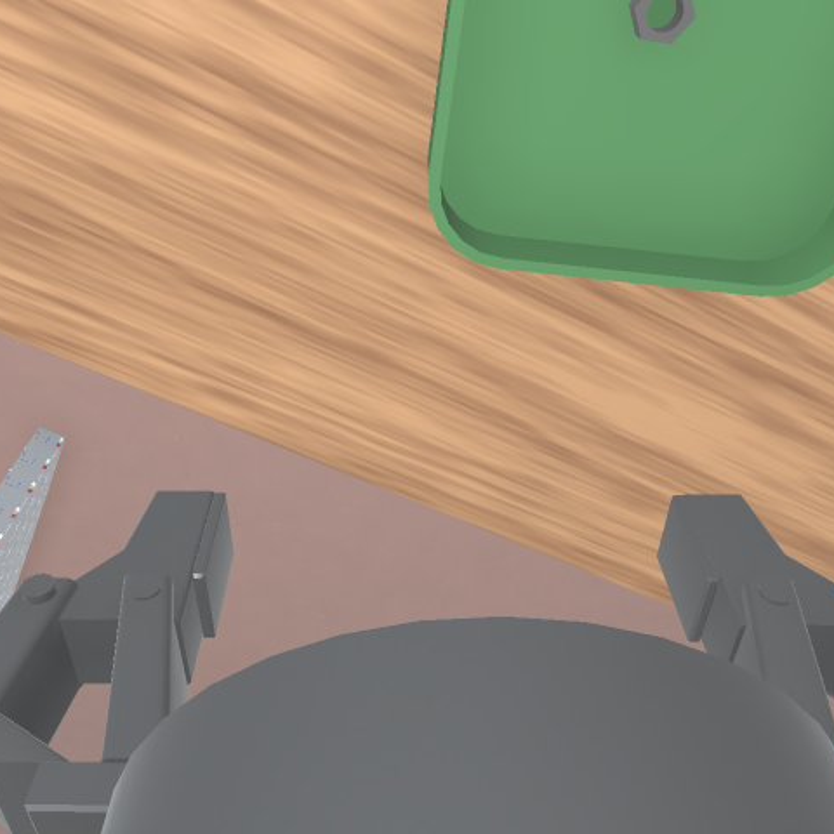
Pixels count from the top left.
the nut forward separation from the fingertips along the gripper's pointing direction = 21.9 centimeters
fingertips to point [417, 112] = 23.2 centimeters
fingertip distance (point [716, 171]) = 25.5 centimeters
point [619, 146] along-axis offset from the gripper tips = 22.6 centimeters
